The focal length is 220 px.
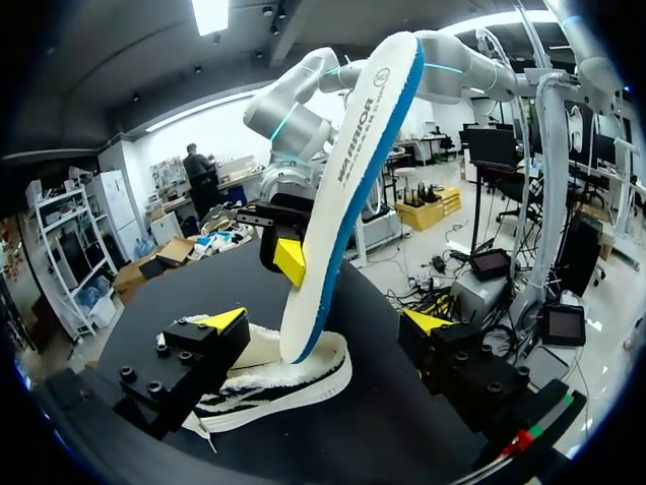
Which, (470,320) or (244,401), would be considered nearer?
(244,401)

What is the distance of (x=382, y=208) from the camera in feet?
6.281

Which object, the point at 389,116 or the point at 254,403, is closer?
the point at 389,116

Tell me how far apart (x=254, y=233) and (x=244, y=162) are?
3.137m

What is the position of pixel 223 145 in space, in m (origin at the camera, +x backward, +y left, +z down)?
(-3.831, 2.083, -2.008)

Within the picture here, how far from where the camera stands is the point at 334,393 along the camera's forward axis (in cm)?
20.3

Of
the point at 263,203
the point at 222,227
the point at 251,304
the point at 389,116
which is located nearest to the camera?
the point at 389,116

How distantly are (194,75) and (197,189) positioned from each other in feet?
8.553

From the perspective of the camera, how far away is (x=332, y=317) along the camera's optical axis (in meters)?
0.325

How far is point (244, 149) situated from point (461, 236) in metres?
4.204

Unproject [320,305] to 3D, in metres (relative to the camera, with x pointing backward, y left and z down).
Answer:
(-0.111, 0.001, 0.034)

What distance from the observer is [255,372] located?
242 millimetres

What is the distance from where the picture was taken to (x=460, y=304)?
0.862 metres

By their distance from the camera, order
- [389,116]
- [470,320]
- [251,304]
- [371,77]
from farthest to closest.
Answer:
[470,320] > [251,304] > [371,77] > [389,116]

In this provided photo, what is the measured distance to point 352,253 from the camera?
1.820 meters

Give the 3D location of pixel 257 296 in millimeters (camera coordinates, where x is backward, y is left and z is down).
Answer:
(-409, 132, 109)

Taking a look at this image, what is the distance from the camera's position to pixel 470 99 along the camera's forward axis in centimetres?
475.6

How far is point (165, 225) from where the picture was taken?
303.4 cm

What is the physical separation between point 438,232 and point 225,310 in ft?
6.940

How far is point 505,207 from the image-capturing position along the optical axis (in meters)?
2.069

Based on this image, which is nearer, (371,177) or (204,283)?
(371,177)

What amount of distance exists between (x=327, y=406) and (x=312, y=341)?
144 millimetres

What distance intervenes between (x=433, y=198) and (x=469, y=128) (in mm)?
1149
